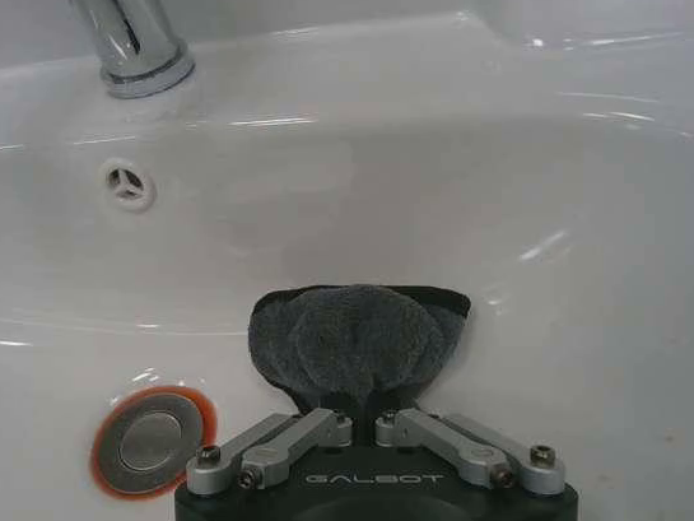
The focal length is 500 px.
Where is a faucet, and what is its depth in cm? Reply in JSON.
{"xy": [125, 31], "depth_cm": 24.0}
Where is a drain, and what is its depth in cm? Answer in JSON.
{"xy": [152, 440], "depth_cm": 26.4}
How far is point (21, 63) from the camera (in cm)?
30.1
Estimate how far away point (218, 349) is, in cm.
28.1
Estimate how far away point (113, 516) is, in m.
0.24
